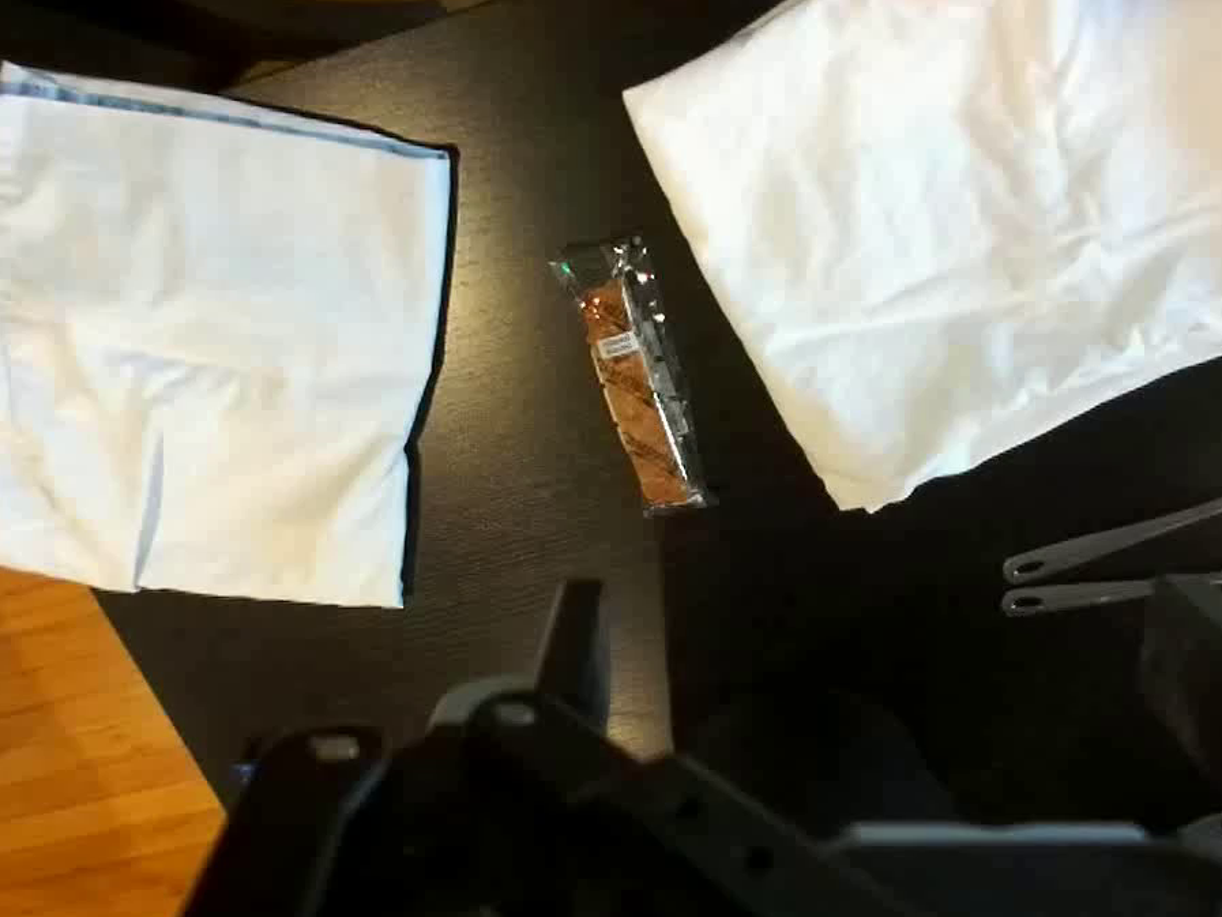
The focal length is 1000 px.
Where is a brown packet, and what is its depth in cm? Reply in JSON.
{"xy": [605, 273], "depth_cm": 53.4}
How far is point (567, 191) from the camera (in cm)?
52.3
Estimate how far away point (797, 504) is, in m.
0.587
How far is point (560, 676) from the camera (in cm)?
12.7
